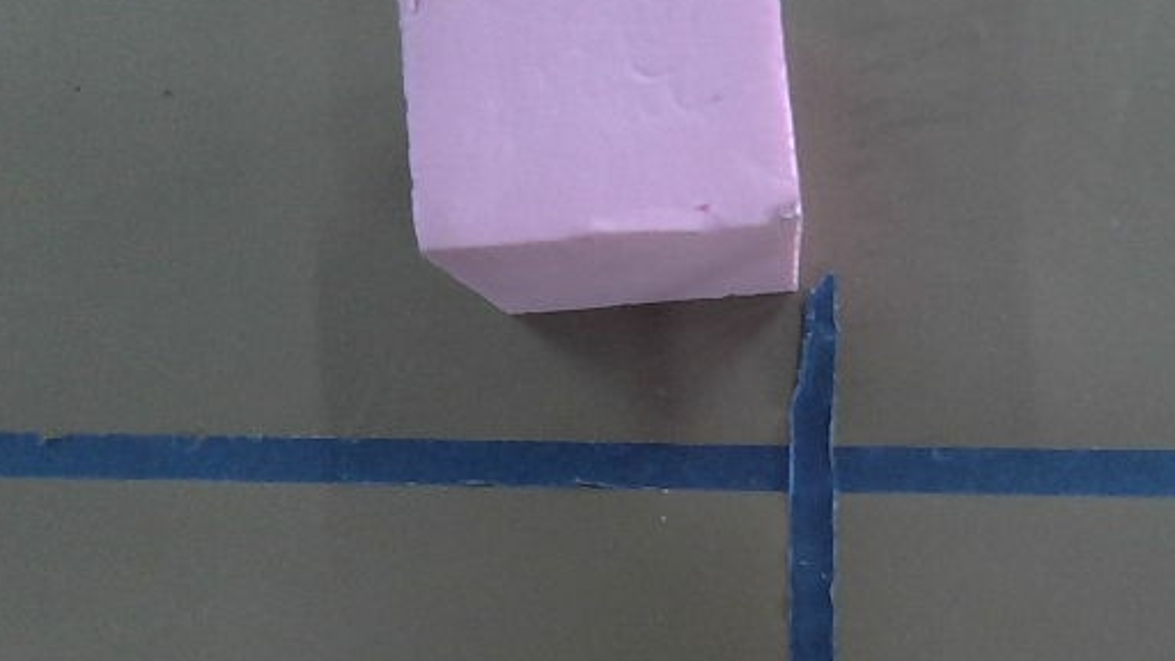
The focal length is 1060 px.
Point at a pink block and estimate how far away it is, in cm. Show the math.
Pixel: (602, 131)
Edge pixels: (409, 107), (784, 76)
Size in pixels = √((784 - 409)² + (107 - 76)²) = 376 px
Actual size ≈ 6.1 cm
Depth = focal length · actual size / size in pixels = 1060 · 6.1 / 376 = 17.2 cm
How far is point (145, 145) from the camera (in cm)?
23.5
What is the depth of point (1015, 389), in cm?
22.4
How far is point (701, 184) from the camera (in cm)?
17.0
